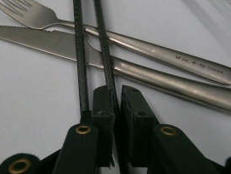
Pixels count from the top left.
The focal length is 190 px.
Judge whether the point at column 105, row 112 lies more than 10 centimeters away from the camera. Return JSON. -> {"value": false}
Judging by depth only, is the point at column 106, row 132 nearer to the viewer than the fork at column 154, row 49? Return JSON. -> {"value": true}
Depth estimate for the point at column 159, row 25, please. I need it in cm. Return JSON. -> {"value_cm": 13.8}
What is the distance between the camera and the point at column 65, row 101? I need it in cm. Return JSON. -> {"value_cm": 11.5}
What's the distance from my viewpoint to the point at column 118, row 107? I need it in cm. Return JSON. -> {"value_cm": 9.5}
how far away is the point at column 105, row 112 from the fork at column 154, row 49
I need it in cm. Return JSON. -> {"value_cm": 7.0}
